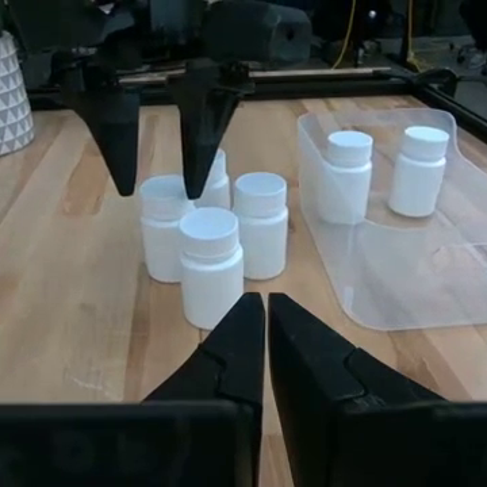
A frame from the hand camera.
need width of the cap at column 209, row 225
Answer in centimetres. 3.3 cm
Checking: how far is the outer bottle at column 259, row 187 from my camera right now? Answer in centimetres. 29.7 cm
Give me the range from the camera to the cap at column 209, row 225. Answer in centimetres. 25.9 cm
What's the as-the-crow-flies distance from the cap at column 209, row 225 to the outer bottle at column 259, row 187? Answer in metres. 0.056 m
